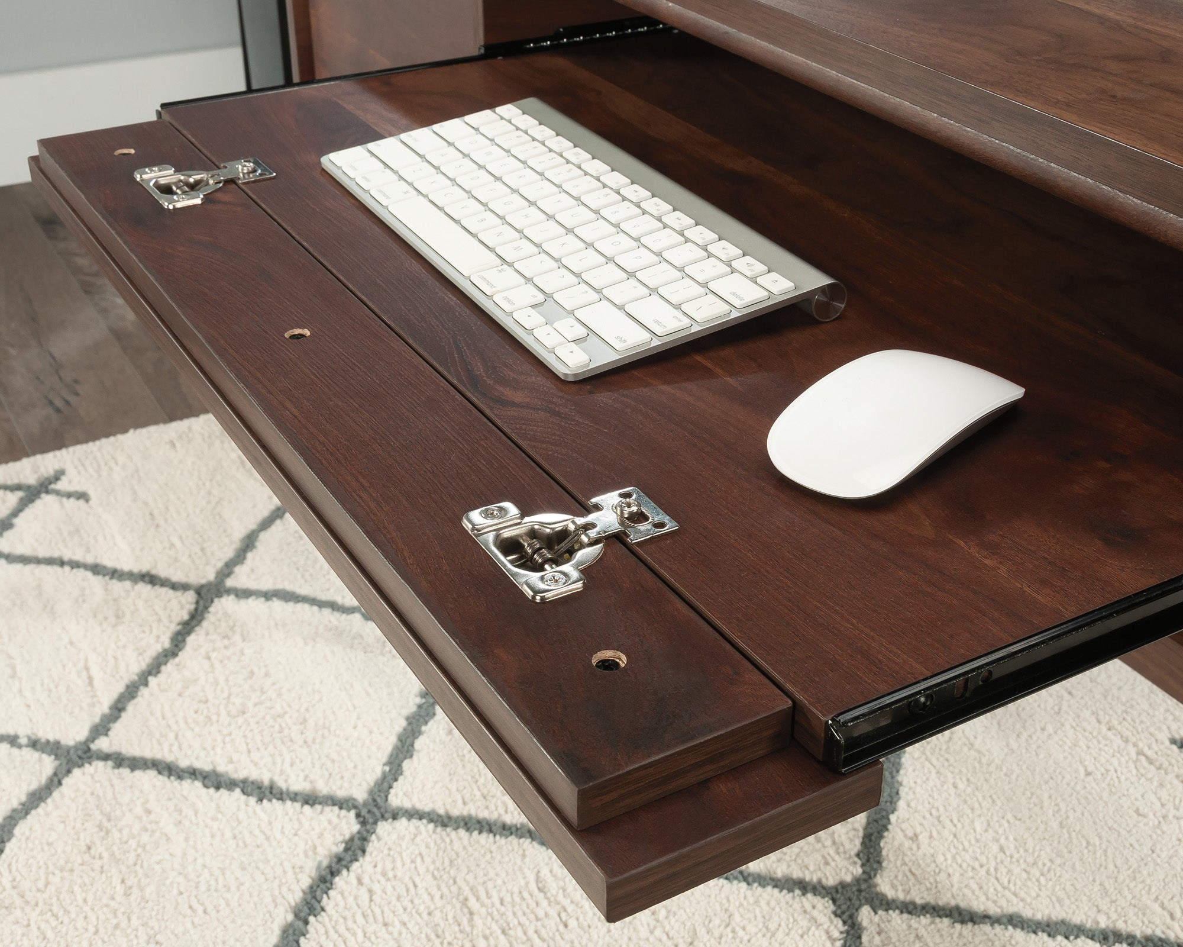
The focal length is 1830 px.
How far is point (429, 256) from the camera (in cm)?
90.5
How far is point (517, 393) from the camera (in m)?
0.81
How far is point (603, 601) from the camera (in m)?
0.71
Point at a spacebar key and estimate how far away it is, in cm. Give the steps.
Location: (443, 235)
Edges: (397, 202), (488, 266)
Span in the image = √((488 - 397)² + (266 - 202)²) = 111 px
Real span ≈ 5.6 cm
Depth = focal length · real span / span in the image = 1830 · 5.6 / 111 = 92.3 cm
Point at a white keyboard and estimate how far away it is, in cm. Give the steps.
Location: (572, 237)
Edges: (327, 155), (828, 318)
Span in the image = √((828 - 327)² + (318 - 155)²) = 527 px
Real span ≈ 26.1 cm
Depth = focal length · real span / span in the image = 1830 · 26.1 / 527 = 90.6 cm
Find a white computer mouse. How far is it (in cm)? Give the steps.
Location: (881, 420)
Edges: (770, 456), (1011, 382)
Span in the image = √((1011 - 770)² + (456 - 382)²) = 252 px
Real span ≈ 10.6 cm
Depth = focal length · real span / span in the image = 1830 · 10.6 / 252 = 77.0 cm
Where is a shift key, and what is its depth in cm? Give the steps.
Location: (611, 325)
Edges: (576, 309), (643, 342)
Span in the image = √((643 - 576)² + (342 - 309)²) = 75 px
Real span ≈ 3.4 cm
Depth = focal length · real span / span in the image = 1830 · 3.4 / 75 = 83.0 cm
